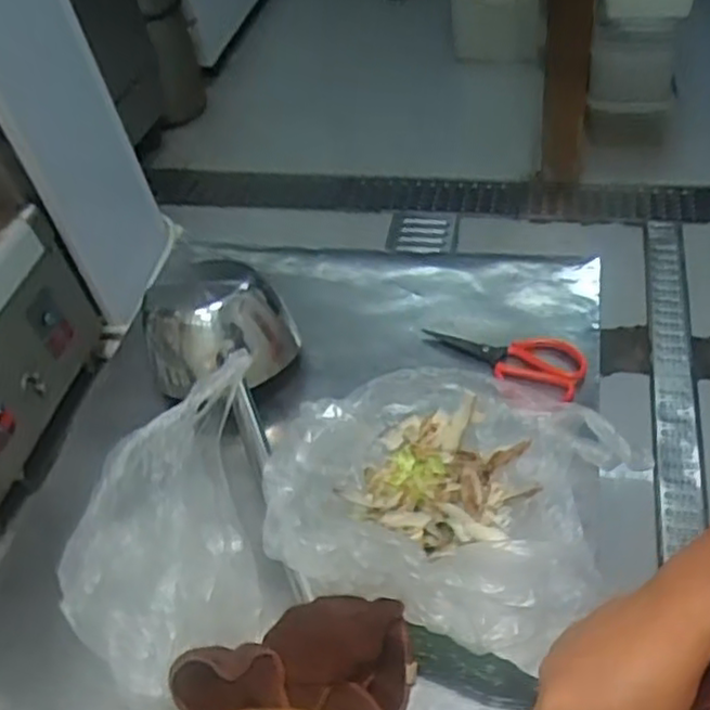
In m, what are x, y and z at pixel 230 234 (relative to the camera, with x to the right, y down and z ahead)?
(-0.430, -0.406, 2.926)

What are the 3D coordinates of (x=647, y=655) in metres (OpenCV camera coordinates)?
(0.155, 0.158, 0.352)

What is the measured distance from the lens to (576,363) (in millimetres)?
851

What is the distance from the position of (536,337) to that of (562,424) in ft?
0.592

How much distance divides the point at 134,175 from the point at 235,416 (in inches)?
80.07

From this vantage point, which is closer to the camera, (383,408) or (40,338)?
(383,408)

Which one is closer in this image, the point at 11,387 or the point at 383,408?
the point at 383,408

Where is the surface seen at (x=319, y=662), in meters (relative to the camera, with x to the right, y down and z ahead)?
(-0.030, 0.248, 0.569)

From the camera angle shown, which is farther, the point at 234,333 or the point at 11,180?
the point at 11,180

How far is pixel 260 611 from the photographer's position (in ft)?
2.139

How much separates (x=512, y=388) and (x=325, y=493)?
22.0 cm

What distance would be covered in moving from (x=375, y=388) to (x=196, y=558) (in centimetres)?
26.4

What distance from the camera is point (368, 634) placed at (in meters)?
0.585

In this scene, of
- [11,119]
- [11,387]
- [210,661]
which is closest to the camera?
[210,661]

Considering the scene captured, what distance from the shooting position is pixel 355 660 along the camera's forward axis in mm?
571

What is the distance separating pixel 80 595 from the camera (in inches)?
25.97

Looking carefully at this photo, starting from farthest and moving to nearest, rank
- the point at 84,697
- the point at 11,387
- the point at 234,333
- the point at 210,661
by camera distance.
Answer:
the point at 11,387 → the point at 234,333 → the point at 84,697 → the point at 210,661

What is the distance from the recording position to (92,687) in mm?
657

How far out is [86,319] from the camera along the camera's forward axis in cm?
219.1

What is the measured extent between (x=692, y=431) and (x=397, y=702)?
142.5 centimetres

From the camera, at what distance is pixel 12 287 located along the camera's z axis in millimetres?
1924

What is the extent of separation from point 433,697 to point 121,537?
0.329 metres

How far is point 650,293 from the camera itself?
207.1 centimetres
